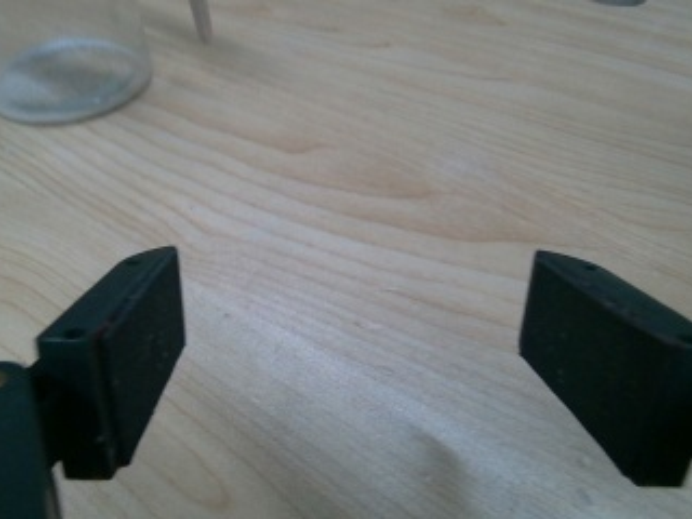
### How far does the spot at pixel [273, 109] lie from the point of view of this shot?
213 mm.

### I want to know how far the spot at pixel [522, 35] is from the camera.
273 mm.

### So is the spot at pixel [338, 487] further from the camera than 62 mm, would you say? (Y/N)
Y.

